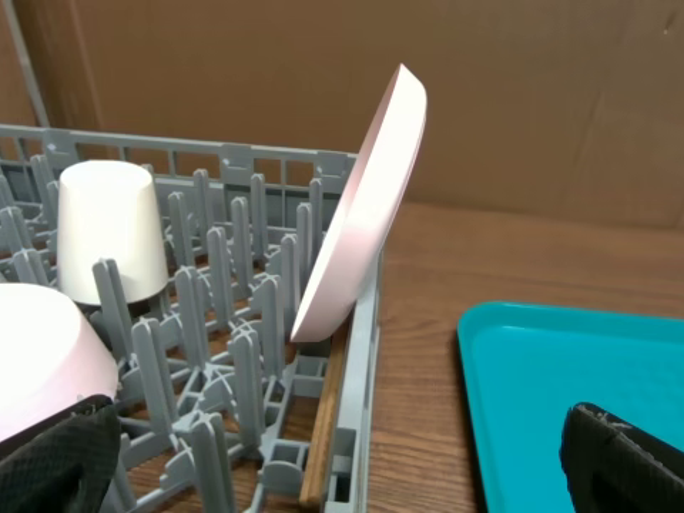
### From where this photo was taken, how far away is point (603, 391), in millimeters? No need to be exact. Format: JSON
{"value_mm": 329}

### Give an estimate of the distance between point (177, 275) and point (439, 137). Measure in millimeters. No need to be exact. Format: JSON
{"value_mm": 395}

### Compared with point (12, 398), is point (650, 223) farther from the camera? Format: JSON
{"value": true}

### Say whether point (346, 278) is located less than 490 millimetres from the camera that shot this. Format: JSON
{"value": true}

